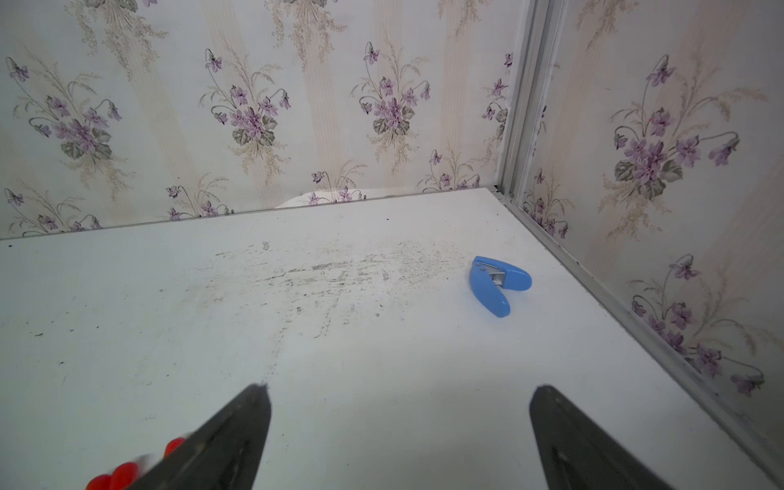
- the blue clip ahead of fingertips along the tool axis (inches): 7.0
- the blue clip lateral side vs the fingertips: right
